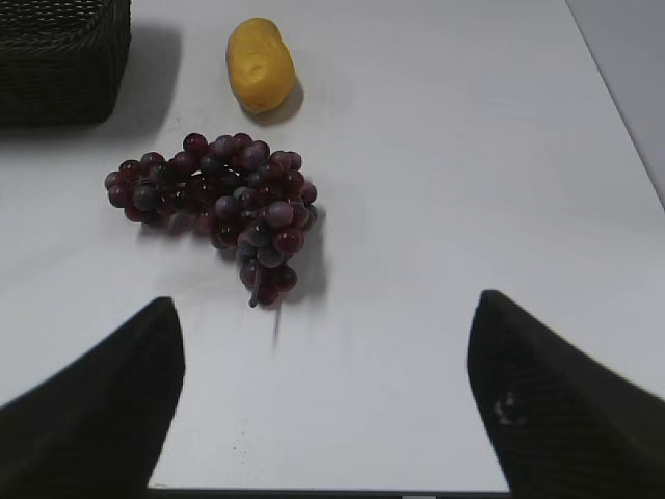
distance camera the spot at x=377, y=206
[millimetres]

418 mm

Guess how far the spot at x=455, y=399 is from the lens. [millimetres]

327 mm

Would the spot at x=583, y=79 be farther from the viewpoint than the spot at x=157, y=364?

Yes

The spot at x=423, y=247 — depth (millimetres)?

394 mm

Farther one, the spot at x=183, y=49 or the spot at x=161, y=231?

The spot at x=183, y=49

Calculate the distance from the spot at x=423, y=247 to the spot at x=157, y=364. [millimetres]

309 mm

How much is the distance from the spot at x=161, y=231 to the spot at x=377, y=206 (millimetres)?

174 mm

